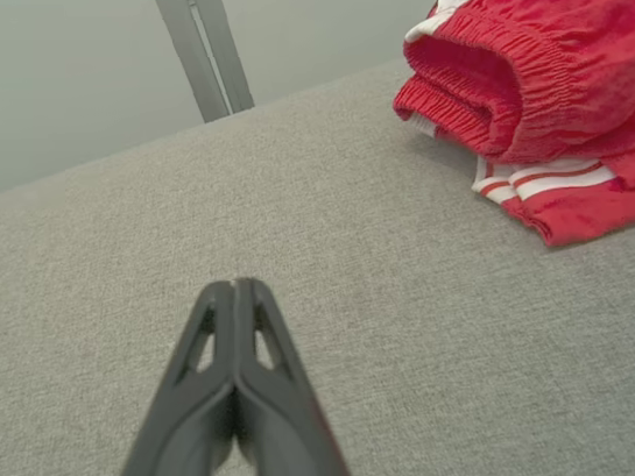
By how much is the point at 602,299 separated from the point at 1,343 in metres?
0.288

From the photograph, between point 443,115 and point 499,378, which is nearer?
point 499,378

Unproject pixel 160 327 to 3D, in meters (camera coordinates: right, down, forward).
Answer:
(-0.077, 0.045, 0.277)

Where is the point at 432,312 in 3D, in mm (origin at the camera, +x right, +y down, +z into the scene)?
(47, 31, 251)

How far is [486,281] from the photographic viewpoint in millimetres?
258

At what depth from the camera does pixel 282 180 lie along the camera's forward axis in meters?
0.356

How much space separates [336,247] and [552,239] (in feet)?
0.307

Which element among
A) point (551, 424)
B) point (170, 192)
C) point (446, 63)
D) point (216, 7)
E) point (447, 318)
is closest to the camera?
point (551, 424)

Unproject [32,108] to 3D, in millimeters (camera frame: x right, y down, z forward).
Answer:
(-380, -175, 729)

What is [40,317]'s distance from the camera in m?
0.306

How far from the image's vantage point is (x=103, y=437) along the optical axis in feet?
0.770

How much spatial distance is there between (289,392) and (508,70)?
0.234 m

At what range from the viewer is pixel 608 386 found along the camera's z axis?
0.214 meters

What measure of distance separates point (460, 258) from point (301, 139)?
0.544 feet

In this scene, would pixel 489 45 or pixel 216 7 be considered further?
pixel 216 7

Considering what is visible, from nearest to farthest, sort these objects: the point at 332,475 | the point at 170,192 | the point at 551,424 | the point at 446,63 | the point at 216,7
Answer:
the point at 332,475 < the point at 551,424 < the point at 446,63 < the point at 170,192 < the point at 216,7

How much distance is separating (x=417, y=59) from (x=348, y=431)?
0.661 ft

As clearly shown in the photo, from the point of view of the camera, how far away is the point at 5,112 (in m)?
0.726

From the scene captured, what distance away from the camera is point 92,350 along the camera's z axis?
0.900 ft

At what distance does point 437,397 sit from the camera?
0.222 m

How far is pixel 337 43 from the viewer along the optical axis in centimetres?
75.3

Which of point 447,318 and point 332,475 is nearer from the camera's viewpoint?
point 332,475

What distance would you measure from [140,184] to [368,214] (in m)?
0.187
